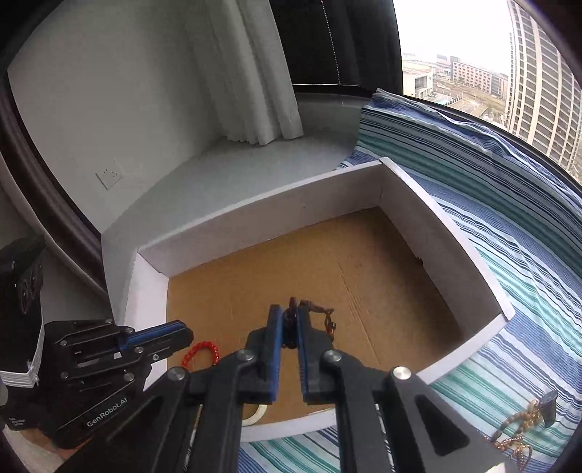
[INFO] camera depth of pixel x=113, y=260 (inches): 20.7
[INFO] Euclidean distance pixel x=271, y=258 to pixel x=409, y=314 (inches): 9.5
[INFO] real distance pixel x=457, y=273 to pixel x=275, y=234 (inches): 12.0
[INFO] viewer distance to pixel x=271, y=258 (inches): 15.2
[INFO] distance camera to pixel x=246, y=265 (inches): 15.2
